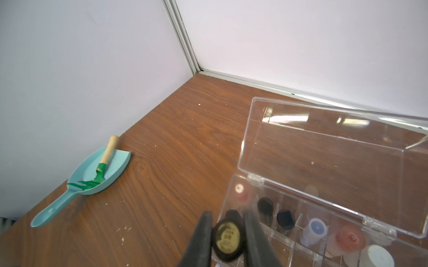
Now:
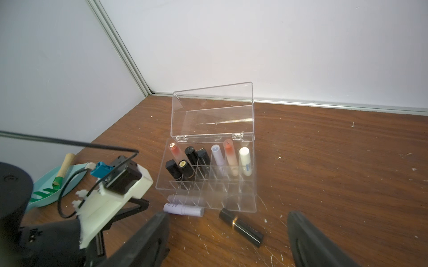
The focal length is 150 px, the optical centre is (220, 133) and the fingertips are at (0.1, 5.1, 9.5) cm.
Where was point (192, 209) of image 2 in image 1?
out of view
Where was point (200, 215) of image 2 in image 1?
out of view
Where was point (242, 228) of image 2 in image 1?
out of view
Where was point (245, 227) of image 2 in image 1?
out of view
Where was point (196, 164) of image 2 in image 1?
[270, 227]
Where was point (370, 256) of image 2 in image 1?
out of view
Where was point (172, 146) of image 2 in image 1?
[240, 192]
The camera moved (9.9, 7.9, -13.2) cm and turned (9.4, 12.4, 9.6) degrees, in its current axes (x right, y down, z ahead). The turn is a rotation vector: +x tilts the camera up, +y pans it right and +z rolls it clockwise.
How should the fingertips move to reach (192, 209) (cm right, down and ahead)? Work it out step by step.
Match in image 1: out of view, so can't triangulate
Depth ~ 29.5 cm
Right of the camera ~ -5.6 cm
Down from the camera ~ 13.9 cm
Offset = (right, down, depth) - fingertips = (-5.6, 13.9, 29.5) - (0.1, 5.1, 9.5) = (-5.7, 8.8, 20.0) cm
Between the fingers? no
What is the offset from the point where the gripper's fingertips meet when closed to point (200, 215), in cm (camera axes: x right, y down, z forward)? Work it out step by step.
Match in image 1: out of view, so can't triangulate
Depth ~ 28.8 cm
Right of the camera ~ -3.8 cm
Down from the camera ~ 14.7 cm
Offset = (right, down, depth) - fingertips = (-3.8, 14.7, 28.8) - (0.1, 5.1, 9.5) = (-3.9, 9.6, 19.3) cm
Between the fingers? no
